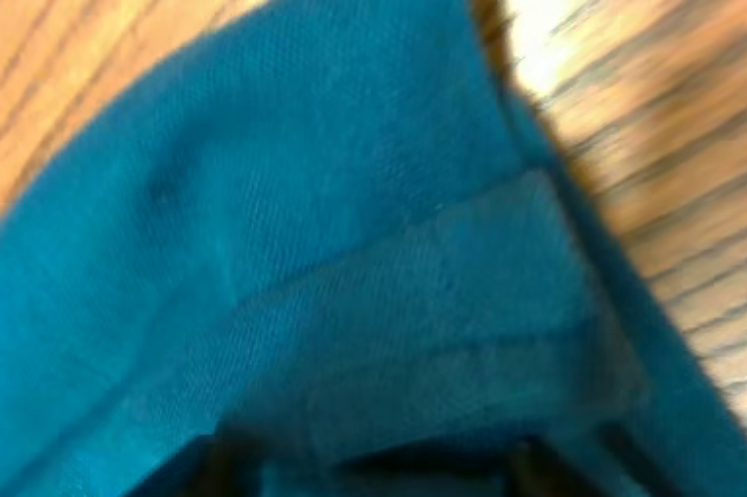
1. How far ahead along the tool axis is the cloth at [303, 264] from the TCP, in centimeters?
1.8 centimeters
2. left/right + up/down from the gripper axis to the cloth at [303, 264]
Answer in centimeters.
1.0 centimeters left / 2.5 centimeters up
